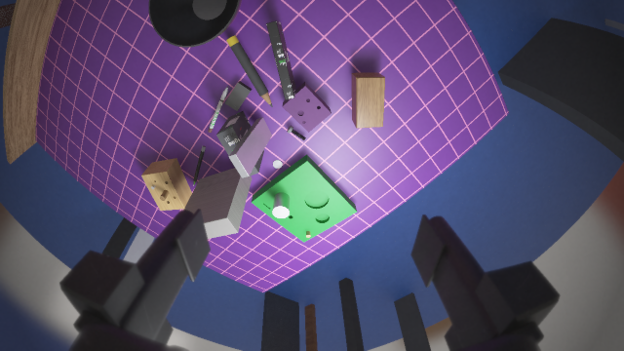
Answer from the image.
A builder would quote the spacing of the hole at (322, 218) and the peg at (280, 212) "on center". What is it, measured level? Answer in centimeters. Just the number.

11.1

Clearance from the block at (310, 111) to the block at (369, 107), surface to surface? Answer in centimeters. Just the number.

4.2

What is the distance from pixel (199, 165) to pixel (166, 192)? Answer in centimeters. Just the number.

9.8

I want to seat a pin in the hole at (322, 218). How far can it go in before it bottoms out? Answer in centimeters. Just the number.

0.9

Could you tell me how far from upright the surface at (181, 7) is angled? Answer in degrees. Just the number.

42

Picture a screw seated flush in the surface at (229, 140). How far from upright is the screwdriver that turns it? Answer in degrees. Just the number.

0

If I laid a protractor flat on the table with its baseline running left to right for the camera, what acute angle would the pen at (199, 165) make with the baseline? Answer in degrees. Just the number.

62

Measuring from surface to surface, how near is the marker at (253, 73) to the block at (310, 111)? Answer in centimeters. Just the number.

2.0

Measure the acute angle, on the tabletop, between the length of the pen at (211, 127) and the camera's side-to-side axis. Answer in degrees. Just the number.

59

